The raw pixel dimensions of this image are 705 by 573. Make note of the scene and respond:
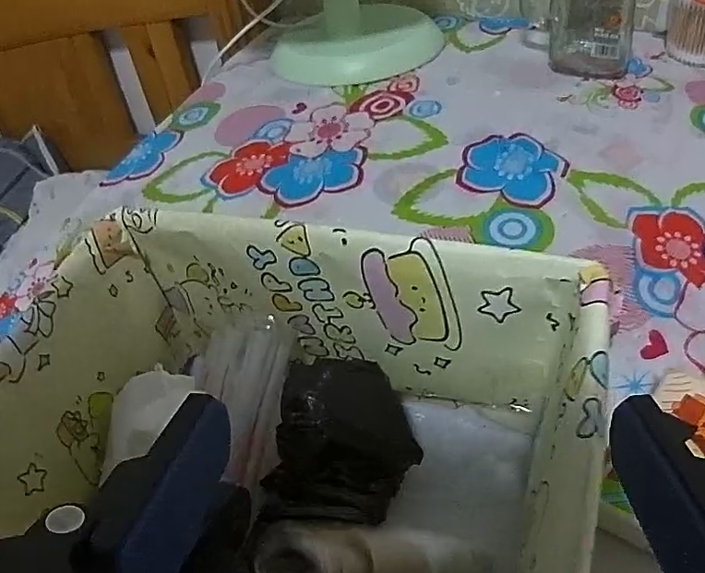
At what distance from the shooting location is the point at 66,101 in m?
0.83

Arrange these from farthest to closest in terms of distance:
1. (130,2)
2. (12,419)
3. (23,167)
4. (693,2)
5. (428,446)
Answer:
(23,167)
(130,2)
(693,2)
(428,446)
(12,419)

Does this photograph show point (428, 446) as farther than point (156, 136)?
No

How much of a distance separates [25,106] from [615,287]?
100.4 cm

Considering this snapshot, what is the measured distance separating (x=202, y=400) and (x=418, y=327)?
10.4 centimetres

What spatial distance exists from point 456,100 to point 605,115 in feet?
0.40

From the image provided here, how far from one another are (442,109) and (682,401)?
0.995 ft

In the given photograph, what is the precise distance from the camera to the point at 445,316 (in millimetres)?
192

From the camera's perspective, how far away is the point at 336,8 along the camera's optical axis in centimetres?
49.4

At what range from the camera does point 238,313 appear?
0.750ft

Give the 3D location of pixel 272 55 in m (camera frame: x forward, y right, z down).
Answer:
(0.533, -0.084, -0.229)

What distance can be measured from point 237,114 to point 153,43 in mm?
340

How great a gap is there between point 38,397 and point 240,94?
15.08 inches

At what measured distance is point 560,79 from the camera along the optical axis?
441 mm

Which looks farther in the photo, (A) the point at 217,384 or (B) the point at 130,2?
(B) the point at 130,2

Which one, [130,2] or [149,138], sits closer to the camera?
[149,138]

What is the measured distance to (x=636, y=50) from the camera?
0.47 m

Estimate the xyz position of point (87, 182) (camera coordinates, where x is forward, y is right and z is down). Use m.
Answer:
(0.602, -0.310, -0.115)

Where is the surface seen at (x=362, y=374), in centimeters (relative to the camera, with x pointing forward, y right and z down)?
(20.7, 0.3, 3.2)

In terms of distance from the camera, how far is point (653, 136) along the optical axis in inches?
14.47

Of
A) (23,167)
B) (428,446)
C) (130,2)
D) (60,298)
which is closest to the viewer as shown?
(60,298)

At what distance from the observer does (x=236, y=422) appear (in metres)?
0.20

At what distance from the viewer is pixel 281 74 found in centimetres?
51.5
